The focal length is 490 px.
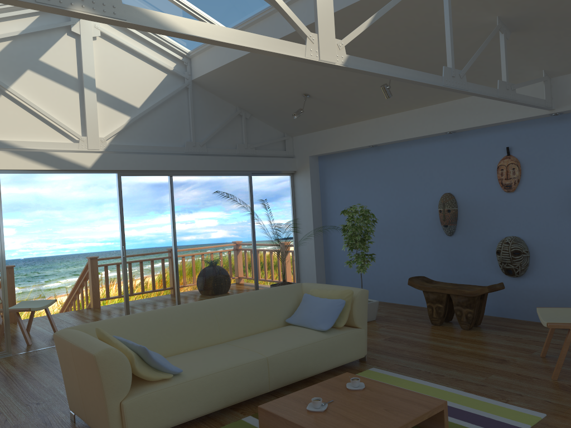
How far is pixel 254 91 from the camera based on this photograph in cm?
673

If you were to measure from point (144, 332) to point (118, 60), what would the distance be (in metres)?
3.91

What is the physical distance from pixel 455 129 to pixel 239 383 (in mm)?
3960

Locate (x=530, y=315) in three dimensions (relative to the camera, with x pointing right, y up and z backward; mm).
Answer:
(2696, -1116, -5452)

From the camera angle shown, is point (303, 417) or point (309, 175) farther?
point (309, 175)

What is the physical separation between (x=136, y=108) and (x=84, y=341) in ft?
13.0

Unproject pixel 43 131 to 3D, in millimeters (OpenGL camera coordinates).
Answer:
(-2750, 942, -5625)

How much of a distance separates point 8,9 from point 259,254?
445 centimetres

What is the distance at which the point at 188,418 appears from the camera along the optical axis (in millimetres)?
3176

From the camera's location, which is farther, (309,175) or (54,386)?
(309,175)

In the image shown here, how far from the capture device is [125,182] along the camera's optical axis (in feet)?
20.3

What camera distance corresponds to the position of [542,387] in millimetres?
3579

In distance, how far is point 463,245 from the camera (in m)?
6.02

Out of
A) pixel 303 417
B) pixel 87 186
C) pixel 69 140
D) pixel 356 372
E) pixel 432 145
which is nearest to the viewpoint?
pixel 303 417

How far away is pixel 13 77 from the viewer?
17.9 feet

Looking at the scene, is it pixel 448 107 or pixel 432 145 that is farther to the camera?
pixel 432 145

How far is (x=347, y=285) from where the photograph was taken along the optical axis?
752cm

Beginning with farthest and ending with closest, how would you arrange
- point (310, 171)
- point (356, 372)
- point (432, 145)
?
point (310, 171) > point (432, 145) > point (356, 372)

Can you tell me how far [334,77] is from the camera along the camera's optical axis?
5903 mm

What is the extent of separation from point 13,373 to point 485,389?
4.18 metres

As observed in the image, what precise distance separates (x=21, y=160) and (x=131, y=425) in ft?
11.9

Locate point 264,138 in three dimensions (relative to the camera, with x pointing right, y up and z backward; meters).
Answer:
(-0.33, 1.17, -7.67)

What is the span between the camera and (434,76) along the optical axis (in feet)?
11.9
